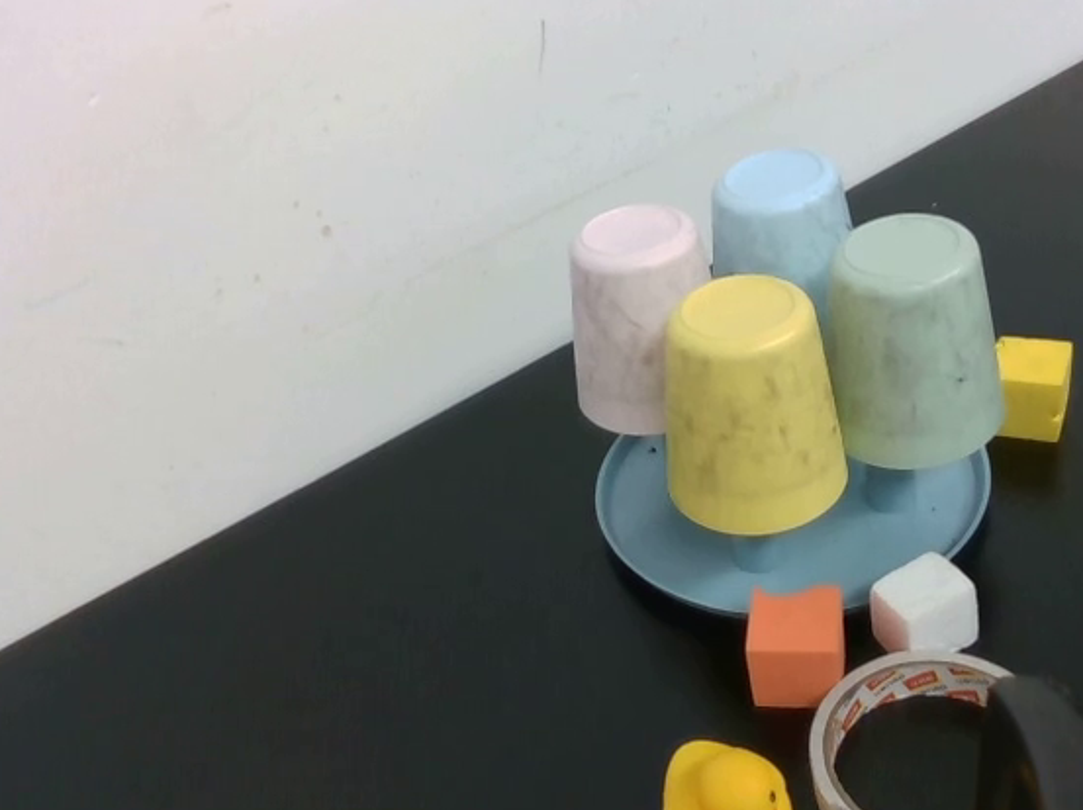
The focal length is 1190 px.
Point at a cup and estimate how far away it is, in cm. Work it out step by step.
Pixel: (637, 261)
Edges: (640, 206), (640, 435)
Apparent span = 435 - 206 = 229 px
Actual span ≈ 10.5 cm
Depth = focal length · actual span / apparent span = 1190 · 10.5 / 229 = 54.6 cm
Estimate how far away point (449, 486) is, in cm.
64.1
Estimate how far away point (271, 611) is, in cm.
58.4
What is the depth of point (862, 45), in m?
0.775
